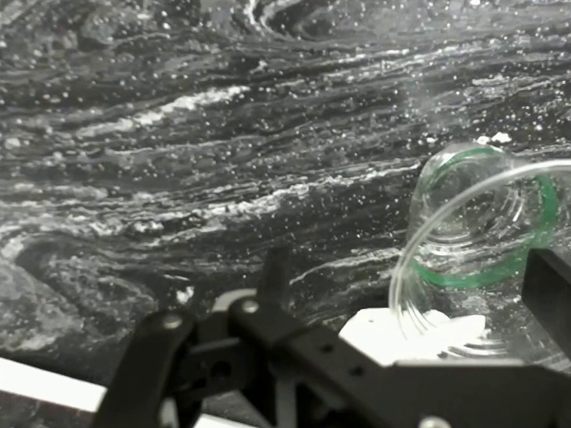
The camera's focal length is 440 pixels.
Q: Can you tell me which is farther away, pixel 280,284 or pixel 141,125?
A: Pixel 141,125.
Q: how far is pixel 501,80 from pixel 141,125 in real life
A: 0.166 metres.
Q: Report the depth value at pixel 526,396.
A: 0.083 metres.
